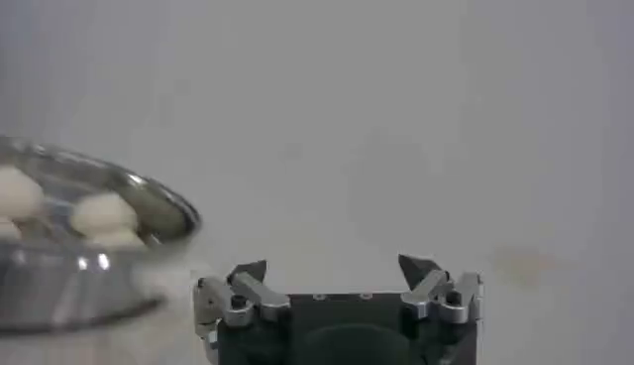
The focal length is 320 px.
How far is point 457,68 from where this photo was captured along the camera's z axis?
0.498m

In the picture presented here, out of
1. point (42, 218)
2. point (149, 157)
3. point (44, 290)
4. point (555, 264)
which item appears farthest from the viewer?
point (149, 157)

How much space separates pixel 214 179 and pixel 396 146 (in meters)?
0.349

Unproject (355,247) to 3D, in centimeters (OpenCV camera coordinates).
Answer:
(6.2, 10.3, 55.8)

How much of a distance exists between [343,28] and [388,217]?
0.332m

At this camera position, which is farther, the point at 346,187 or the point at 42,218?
the point at 346,187

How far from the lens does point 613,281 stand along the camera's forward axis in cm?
44.2

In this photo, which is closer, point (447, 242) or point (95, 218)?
point (95, 218)

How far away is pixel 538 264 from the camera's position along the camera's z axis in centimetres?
47.0

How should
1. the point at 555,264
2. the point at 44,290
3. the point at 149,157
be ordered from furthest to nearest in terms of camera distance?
the point at 149,157 > the point at 555,264 > the point at 44,290

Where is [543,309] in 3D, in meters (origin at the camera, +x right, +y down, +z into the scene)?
(0.329, 0.180, 0.468)

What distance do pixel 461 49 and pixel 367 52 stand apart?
0.148 meters

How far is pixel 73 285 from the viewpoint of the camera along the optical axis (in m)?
0.250

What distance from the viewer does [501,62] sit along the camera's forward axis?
0.478 m

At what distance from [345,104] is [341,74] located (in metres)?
0.052

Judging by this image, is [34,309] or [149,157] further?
[149,157]

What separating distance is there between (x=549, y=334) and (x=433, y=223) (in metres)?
0.225

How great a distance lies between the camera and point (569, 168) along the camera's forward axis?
456 millimetres

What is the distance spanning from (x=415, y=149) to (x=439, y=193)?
0.081 metres

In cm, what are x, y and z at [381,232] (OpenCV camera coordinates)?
(10.5, 7.6, 54.3)

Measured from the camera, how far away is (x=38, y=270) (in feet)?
0.762

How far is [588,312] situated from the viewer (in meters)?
0.451

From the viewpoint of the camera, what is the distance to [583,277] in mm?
452
